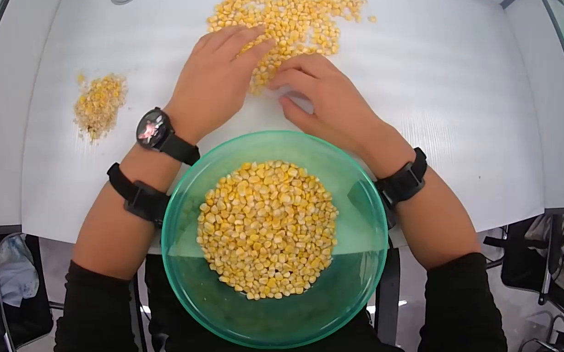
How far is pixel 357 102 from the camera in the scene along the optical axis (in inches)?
12.32

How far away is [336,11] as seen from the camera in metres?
0.380

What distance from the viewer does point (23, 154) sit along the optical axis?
31.1 cm

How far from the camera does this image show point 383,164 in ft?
1.031

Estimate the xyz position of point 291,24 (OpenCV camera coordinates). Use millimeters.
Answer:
(18, -220, 366)

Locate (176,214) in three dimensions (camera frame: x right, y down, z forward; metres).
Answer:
(-0.106, 0.041, 0.269)

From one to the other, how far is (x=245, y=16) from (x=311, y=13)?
0.336 feet

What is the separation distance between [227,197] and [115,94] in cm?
22.0

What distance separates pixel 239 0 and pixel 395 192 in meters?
0.351

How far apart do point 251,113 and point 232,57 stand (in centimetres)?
8.6

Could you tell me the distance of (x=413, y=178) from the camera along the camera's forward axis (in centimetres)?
30.8

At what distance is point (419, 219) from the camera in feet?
1.015

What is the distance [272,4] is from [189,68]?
18.3cm

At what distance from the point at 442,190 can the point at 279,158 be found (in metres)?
0.213

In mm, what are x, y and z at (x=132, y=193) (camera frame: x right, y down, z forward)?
(-159, 21, 271)

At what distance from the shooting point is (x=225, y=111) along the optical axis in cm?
30.7

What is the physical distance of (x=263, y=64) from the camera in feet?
1.180

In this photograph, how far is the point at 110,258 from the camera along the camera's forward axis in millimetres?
259
